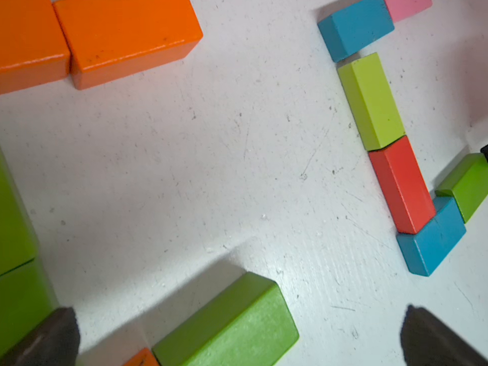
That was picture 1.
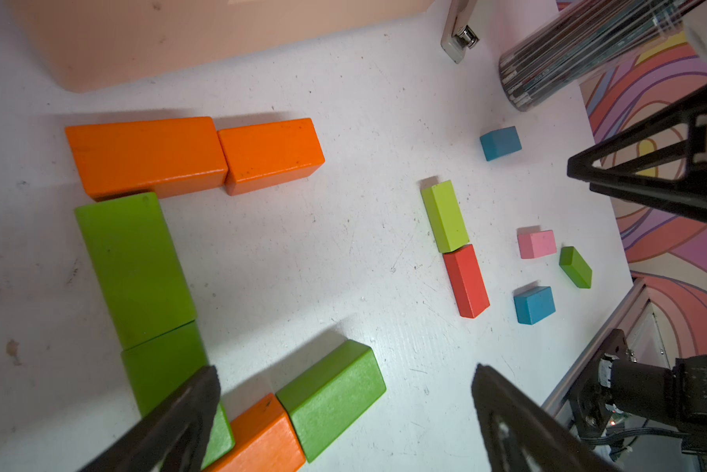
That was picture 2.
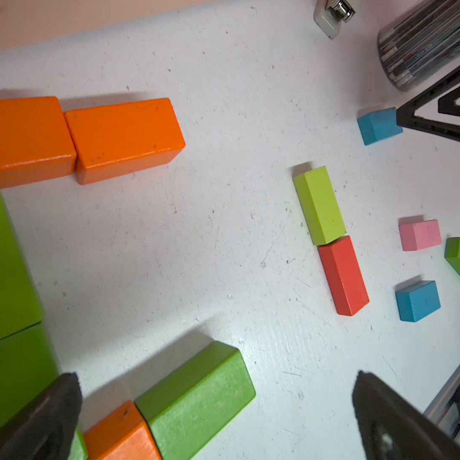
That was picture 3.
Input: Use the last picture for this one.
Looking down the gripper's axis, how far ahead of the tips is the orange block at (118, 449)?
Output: 9 millimeters
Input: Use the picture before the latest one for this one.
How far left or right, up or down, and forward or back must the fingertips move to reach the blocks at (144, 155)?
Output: left 91 millimeters, then up 62 millimeters, then forward 61 millimeters
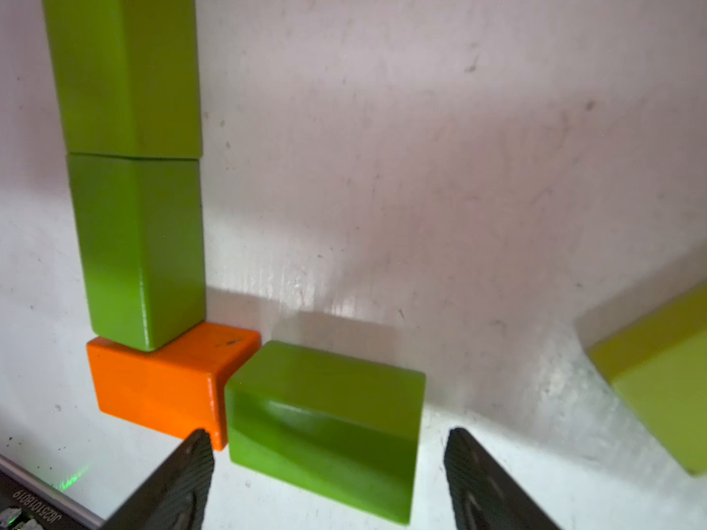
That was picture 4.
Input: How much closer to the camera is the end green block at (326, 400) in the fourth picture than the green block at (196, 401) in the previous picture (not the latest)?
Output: 47 millimeters
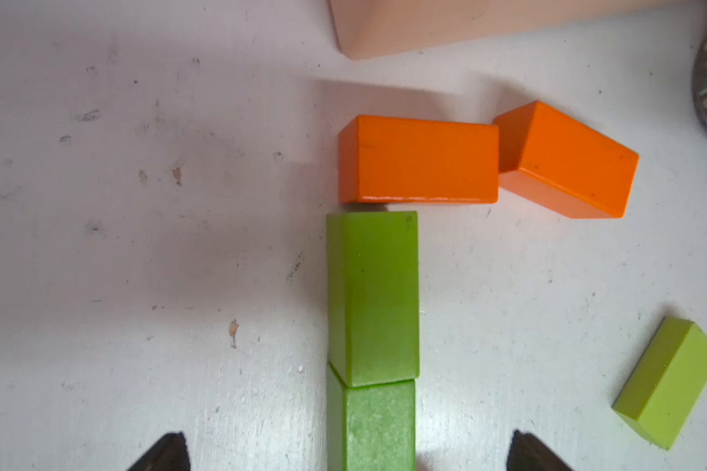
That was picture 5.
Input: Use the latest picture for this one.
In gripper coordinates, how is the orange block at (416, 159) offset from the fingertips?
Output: right 27 millimeters, then up 48 millimeters, then forward 78 millimeters
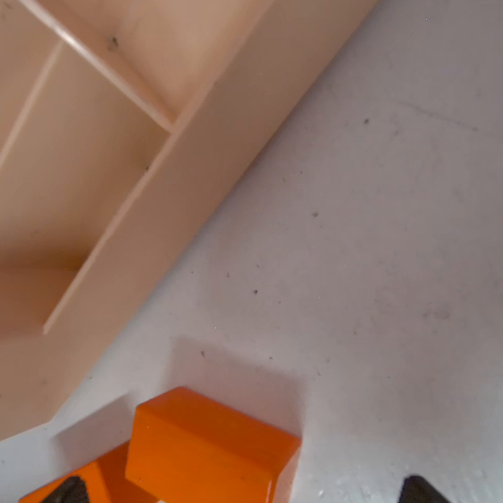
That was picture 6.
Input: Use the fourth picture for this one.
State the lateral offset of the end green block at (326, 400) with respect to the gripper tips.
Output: left 3 millimeters
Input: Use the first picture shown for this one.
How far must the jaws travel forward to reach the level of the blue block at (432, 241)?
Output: 119 millimeters
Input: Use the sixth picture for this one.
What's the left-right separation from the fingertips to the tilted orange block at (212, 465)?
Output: left 13 millimeters
